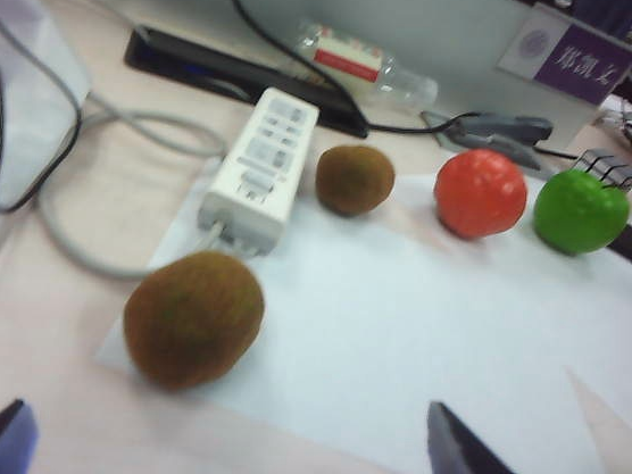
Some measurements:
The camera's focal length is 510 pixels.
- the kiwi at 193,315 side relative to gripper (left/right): left
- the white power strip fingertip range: 24.4 cm
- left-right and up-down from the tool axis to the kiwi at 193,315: left: 2.9 cm, then down: 7.4 cm
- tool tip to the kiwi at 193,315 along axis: 10.9 cm
